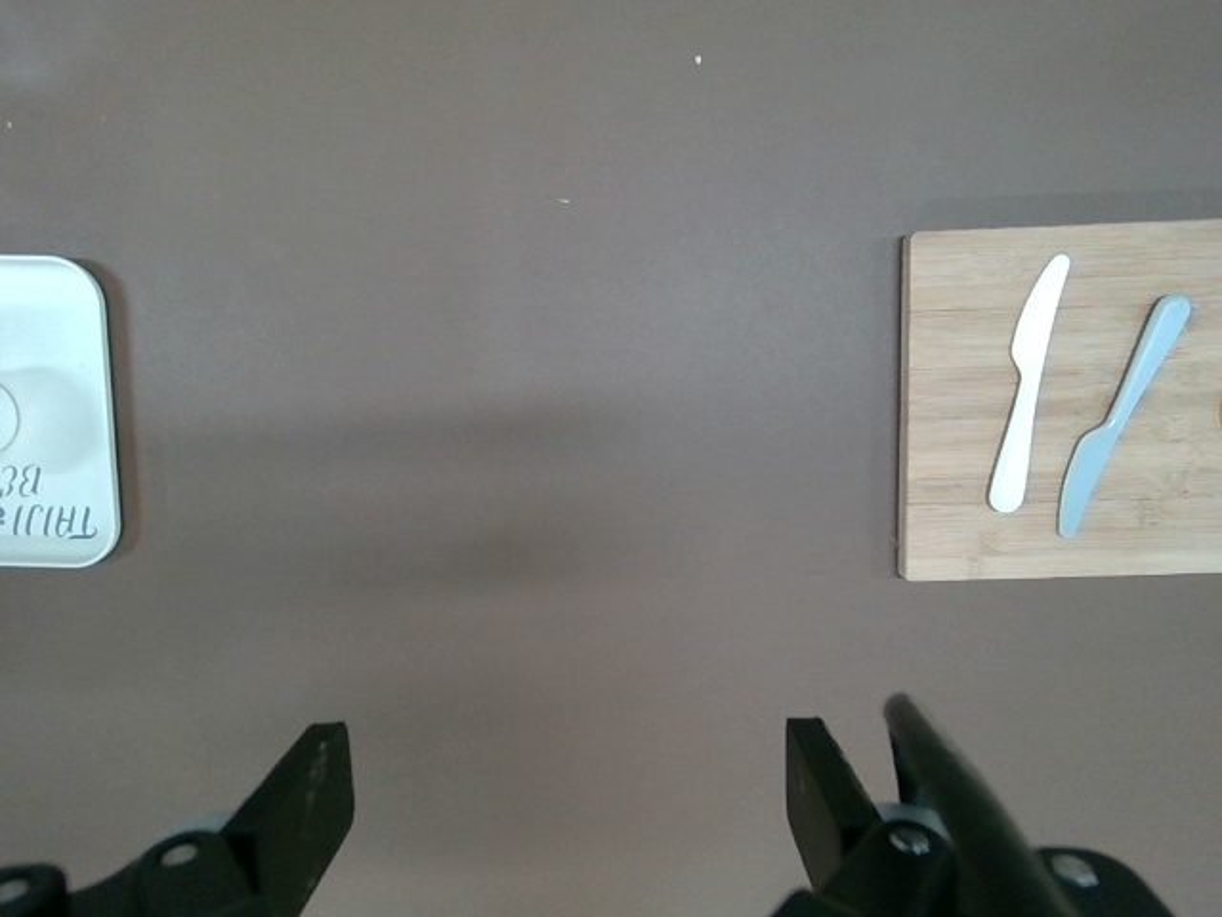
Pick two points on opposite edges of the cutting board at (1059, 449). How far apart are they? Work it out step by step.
Real size ≈ 23.9 cm
Edge pixels: (1059, 228), (1059, 575)
Size in the image = 575 - 228 = 347 px
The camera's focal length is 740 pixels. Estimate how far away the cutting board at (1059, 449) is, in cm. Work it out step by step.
Distance from the camera = focal length * real size / size in the image = 740 * 23.9 / 347 = 51.0 cm
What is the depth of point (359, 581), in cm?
53.8
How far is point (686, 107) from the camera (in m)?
0.489
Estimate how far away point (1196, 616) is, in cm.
52.9
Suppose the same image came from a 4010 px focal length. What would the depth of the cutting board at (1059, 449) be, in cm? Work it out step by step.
Distance from the camera = focal length * real size / size in the image = 4010 * 23.9 / 347 = 276.2 cm
